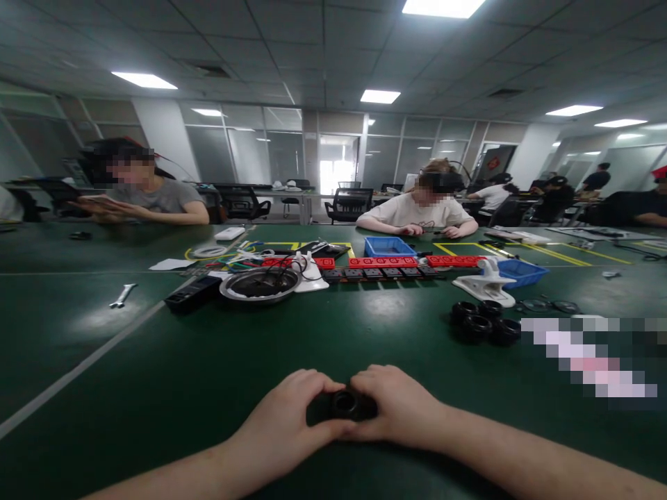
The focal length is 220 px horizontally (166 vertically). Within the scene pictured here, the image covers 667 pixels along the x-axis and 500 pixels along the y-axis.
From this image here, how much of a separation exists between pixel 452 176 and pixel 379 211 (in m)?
0.38

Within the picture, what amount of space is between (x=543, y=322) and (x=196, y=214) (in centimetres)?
150.9

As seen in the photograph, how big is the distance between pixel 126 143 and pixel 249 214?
1.74 m

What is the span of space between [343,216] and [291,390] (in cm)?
254.9

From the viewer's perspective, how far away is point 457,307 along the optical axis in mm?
386

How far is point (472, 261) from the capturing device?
0.61 metres

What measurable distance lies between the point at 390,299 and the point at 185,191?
126.3cm

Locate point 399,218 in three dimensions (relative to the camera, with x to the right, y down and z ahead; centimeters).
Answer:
(36.4, -22.8, 115.5)

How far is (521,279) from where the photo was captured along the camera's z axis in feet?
1.74

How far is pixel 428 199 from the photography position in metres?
1.04

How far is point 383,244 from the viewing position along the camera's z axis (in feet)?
2.61

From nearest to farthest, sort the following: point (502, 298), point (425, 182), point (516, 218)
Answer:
point (502, 298), point (425, 182), point (516, 218)

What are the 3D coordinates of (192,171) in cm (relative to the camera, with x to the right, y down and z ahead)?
(-327.2, -244.2, 537.1)

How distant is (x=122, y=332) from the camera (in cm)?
38.0

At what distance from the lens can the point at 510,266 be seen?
0.62 metres

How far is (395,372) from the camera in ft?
0.85

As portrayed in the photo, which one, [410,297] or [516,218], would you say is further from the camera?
[516,218]

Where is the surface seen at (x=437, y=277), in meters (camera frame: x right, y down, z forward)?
(0.289, 0.100, 0.576)

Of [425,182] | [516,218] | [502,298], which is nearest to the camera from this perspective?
[502,298]

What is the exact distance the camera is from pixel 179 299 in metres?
0.42

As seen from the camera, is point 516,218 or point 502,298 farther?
point 516,218

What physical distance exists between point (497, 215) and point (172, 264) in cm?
326.5
